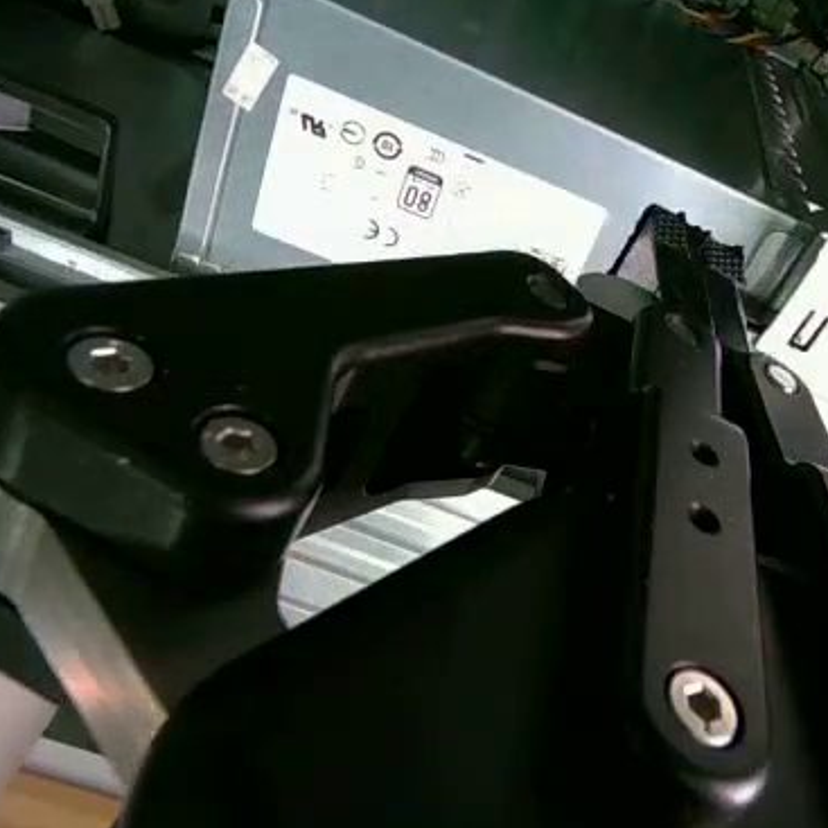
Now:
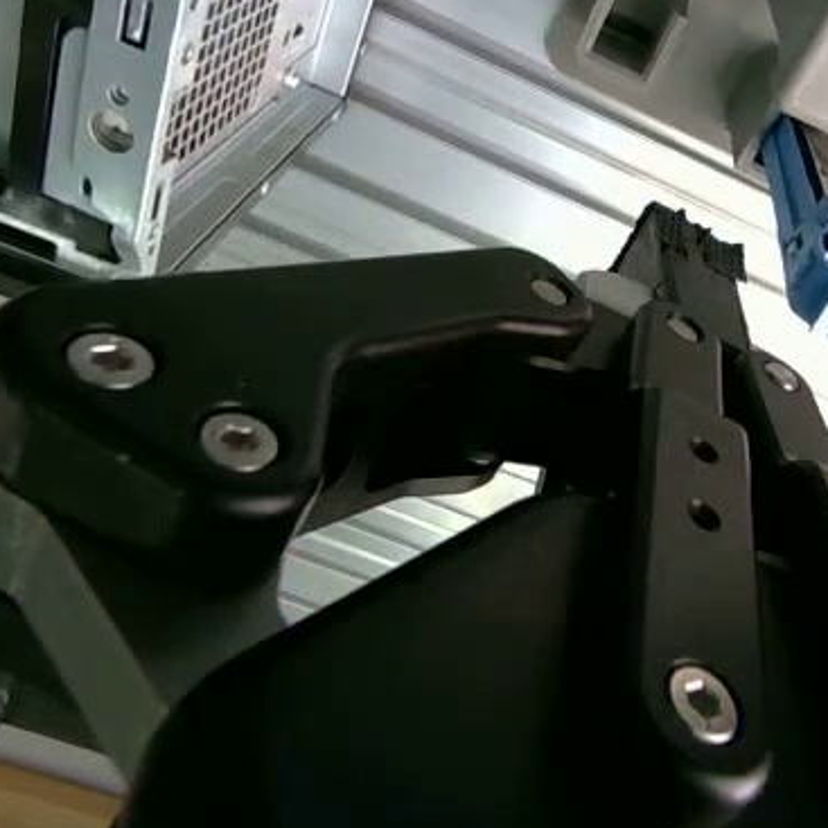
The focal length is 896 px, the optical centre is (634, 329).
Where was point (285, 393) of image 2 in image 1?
on the gripper
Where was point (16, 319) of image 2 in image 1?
on the gripper
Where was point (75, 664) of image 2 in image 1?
on the gripper
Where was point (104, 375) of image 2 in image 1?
on the gripper
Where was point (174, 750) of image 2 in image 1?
on the gripper
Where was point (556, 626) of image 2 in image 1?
on the gripper
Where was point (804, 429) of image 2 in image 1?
on the gripper
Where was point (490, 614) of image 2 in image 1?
on the gripper
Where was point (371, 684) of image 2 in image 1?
on the gripper
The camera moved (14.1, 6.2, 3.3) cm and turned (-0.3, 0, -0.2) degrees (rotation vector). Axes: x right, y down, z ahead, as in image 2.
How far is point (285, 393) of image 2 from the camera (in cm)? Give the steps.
Same point in image 1: it moves with the camera, so can't triangulate
Estimated depth ≈ 7.7 cm
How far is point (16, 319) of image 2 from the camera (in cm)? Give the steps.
Same point in image 1: it moves with the camera, so can't triangulate
Estimated depth ≈ 7.0 cm
